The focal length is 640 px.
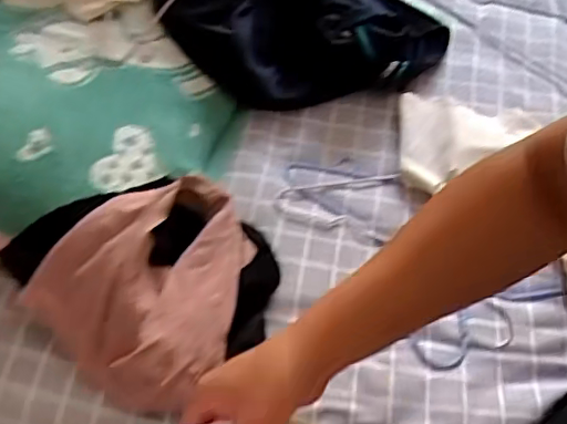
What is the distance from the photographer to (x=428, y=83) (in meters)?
0.87

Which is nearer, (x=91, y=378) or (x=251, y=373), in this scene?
(x=251, y=373)

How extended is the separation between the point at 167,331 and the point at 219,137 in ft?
0.94

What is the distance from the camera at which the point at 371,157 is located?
0.82 m

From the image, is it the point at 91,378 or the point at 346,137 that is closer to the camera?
the point at 91,378

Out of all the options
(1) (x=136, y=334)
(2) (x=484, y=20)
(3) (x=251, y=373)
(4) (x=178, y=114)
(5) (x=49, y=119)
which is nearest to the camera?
(3) (x=251, y=373)

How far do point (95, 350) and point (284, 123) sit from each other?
0.38 metres

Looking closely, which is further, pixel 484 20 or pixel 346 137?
pixel 484 20

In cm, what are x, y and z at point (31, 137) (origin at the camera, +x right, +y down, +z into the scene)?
(-27.1, -8.0, 66.9)

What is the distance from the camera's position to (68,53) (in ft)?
2.50

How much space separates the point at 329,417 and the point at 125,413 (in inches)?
7.67

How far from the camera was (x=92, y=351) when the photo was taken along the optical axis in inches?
24.21

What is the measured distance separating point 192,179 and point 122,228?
0.297 feet

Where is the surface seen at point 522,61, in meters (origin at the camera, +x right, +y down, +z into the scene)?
(0.330, -0.210, 0.932)

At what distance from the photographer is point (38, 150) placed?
2.179ft

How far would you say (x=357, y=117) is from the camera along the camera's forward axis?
842mm

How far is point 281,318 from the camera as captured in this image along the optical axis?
678 millimetres

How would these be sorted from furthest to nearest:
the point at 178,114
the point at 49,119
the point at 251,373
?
the point at 178,114
the point at 49,119
the point at 251,373

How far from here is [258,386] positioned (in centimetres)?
45.8

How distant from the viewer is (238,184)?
30.29 inches

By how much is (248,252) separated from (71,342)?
20.6 cm

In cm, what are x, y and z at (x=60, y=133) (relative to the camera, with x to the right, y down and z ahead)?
(-24.3, -8.6, 68.0)

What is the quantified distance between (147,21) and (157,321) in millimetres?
413
